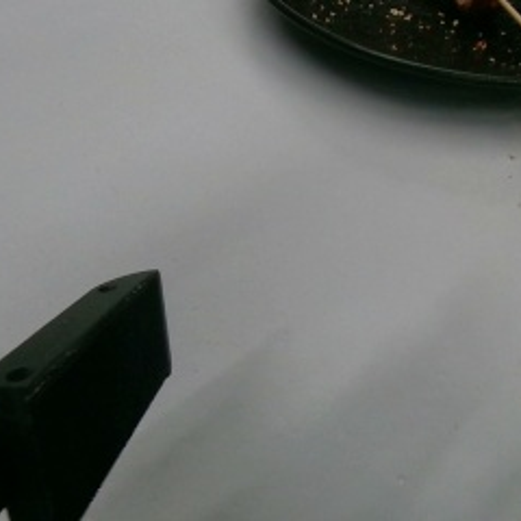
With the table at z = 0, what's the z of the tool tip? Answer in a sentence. The tips are 2.2 cm up.
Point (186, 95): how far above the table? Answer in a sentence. It's 0.0 cm up.
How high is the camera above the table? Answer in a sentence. The camera is at 12.0 cm.
